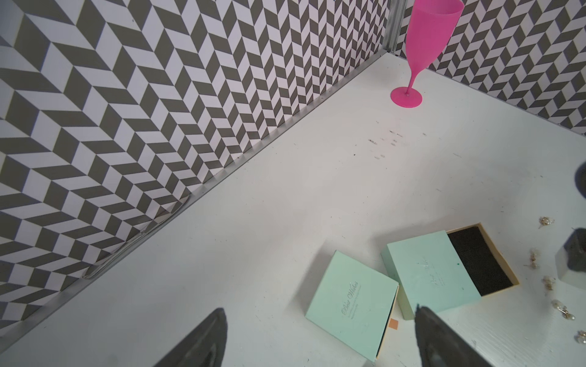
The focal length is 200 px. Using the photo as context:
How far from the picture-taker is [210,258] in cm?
33.1

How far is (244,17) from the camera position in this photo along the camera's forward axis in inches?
12.30

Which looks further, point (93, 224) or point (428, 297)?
point (93, 224)

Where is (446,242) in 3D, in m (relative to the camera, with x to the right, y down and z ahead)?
(0.200, 0.068, 0.287)

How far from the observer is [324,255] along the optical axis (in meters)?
0.32

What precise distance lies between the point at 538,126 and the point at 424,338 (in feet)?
2.01

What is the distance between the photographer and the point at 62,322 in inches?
11.74

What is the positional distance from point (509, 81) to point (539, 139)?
6.59 inches

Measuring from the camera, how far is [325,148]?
0.44 m

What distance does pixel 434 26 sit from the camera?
35.1 cm

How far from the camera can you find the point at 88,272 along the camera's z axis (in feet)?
1.10

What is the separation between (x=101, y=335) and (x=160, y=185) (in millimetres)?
212

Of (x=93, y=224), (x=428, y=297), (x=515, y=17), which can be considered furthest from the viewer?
(x=515, y=17)

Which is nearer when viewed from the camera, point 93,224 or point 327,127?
point 93,224

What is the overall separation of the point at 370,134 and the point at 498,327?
1.153ft

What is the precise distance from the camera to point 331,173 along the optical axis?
1.320 ft

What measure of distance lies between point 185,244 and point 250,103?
0.27m

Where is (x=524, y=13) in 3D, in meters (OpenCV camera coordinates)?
(0.459, -0.346, 0.426)

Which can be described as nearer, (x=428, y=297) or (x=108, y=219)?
(x=428, y=297)

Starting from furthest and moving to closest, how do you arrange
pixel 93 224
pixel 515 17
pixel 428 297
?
pixel 515 17
pixel 93 224
pixel 428 297

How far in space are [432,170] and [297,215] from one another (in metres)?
0.27

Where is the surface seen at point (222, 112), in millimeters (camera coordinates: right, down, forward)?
(-145, -131, 368)

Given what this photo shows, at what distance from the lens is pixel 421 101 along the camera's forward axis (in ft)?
1.62
